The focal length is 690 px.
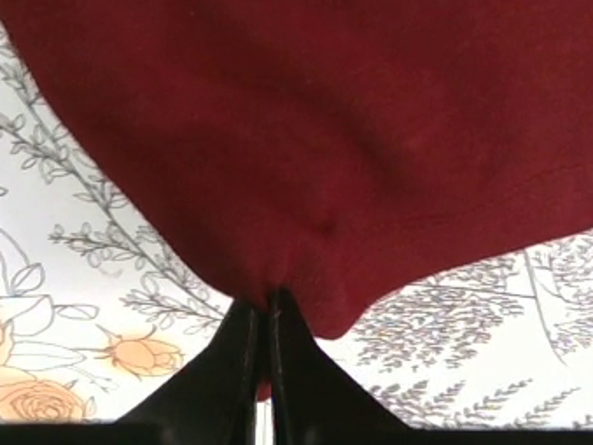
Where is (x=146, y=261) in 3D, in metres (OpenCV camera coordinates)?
(-0.037, 0.010, 0.166)

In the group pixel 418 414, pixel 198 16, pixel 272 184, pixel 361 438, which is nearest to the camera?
pixel 361 438

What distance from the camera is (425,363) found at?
0.662ft

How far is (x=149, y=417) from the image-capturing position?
80mm

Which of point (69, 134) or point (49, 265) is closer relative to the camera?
point (69, 134)

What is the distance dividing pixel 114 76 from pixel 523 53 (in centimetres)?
8.0

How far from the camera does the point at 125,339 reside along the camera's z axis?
18.3 cm

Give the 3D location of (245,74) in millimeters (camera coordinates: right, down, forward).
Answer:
(-10, -29, 134)

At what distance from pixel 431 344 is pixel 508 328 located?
0.071ft

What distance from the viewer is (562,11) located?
0.433 feet

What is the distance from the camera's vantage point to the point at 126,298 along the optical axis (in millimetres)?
173

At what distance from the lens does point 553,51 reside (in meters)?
0.137

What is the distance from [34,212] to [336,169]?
6.9 cm

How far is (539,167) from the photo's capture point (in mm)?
155

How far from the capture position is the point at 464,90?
0.141 meters

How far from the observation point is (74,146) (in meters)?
0.142

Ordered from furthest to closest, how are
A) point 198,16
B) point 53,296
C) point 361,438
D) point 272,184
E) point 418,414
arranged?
point 418,414
point 53,296
point 272,184
point 198,16
point 361,438

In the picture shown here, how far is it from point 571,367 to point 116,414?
13.7cm

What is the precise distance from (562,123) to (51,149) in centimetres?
10.8

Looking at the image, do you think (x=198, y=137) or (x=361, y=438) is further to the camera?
(x=198, y=137)

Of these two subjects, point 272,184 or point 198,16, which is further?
point 272,184

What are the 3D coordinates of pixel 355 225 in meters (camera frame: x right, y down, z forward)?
(0.013, 0.001, 0.159)
